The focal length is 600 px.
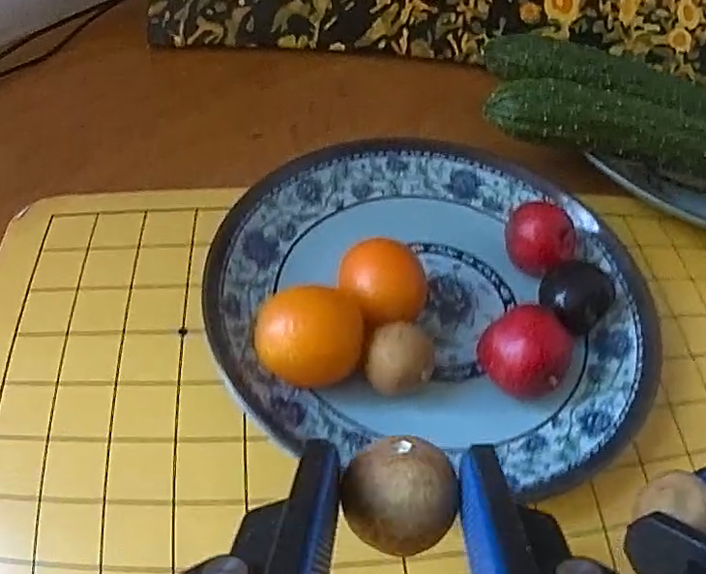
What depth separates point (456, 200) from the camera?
264 millimetres

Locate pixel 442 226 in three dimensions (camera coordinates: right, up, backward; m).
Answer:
(0.039, 0.026, -0.254)

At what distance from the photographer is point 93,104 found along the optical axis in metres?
0.317

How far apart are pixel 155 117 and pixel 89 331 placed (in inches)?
5.90

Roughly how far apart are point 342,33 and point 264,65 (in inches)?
2.16

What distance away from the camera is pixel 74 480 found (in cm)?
17.2

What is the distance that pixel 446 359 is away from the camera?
0.690ft

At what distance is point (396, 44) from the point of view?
364 millimetres

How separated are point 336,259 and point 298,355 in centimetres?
6.7

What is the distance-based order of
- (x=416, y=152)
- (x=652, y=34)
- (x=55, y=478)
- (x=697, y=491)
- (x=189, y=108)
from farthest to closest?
(x=652, y=34) → (x=189, y=108) → (x=416, y=152) → (x=55, y=478) → (x=697, y=491)

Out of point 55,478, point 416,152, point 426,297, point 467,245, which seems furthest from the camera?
point 416,152

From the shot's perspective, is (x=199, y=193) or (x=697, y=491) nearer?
(x=697, y=491)

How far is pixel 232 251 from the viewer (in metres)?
0.219

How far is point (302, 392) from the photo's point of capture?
19.2 centimetres

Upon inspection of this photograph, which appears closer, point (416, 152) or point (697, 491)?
point (697, 491)

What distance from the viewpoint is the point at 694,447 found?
0.648 ft

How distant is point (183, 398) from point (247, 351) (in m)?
0.029

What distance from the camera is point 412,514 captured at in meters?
0.109

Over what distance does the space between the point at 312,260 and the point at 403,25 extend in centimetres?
20.8

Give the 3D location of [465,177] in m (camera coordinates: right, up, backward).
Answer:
(0.052, 0.051, -0.269)

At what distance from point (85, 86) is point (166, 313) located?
202 mm

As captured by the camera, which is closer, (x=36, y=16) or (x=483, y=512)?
(x=483, y=512)

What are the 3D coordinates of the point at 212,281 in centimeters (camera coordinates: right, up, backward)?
(-5.0, 0.2, -20.4)
